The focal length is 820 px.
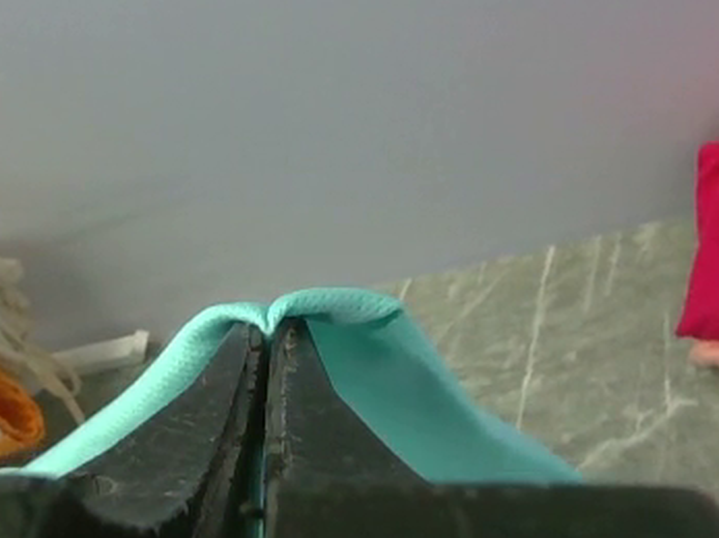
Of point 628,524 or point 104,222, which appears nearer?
point 628,524

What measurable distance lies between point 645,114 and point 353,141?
0.819 feet

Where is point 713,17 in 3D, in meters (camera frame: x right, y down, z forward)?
(0.268, -0.192, 0.629)

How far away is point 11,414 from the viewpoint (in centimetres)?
77.5

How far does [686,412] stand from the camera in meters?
0.660

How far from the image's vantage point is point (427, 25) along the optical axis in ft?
2.120

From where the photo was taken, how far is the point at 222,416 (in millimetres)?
97

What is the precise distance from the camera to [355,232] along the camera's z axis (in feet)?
2.701

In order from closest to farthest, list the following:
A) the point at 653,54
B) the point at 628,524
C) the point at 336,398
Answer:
the point at 628,524 → the point at 336,398 → the point at 653,54

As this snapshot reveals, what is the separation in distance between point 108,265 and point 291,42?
365 millimetres

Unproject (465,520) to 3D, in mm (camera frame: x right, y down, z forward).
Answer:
(4, 10, 34)

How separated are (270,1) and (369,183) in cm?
20.6

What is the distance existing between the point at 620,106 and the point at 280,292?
40.4 cm

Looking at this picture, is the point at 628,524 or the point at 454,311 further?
the point at 454,311

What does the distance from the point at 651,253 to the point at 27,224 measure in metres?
0.626

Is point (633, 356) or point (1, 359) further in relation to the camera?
point (1, 359)

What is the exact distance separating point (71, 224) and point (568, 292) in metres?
0.507

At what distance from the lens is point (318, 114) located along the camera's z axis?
717 millimetres

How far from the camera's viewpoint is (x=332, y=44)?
26.06 inches

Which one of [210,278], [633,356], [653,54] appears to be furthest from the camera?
[210,278]

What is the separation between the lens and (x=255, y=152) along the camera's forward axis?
75.2cm

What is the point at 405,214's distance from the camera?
0.802 meters

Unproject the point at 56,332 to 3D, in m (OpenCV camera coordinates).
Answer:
(-0.364, 0.076, 0.959)
